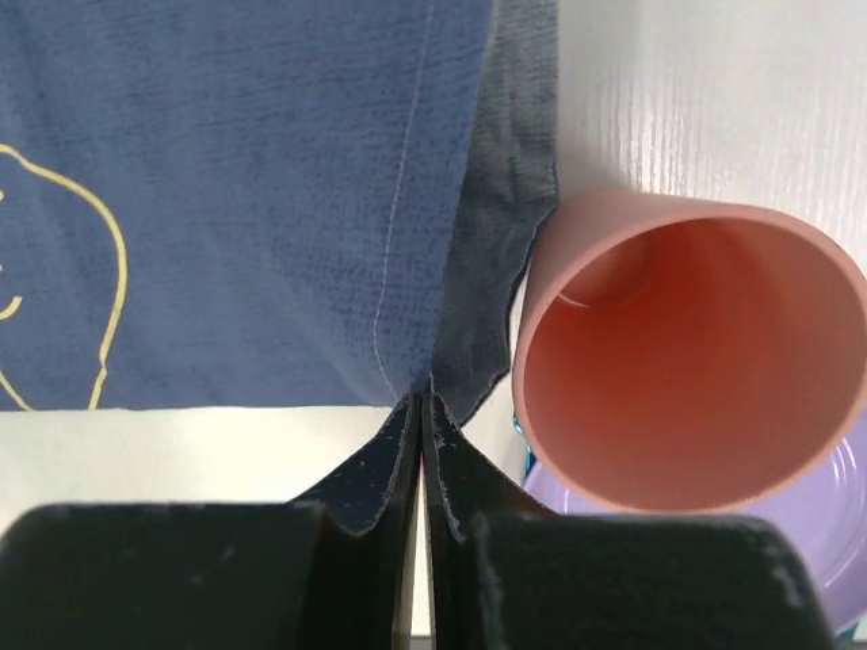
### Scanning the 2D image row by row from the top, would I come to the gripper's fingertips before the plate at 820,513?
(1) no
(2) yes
(2)

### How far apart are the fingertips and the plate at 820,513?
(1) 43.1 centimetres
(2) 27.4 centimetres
(2)

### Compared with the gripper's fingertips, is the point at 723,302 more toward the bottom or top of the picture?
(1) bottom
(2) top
(2)

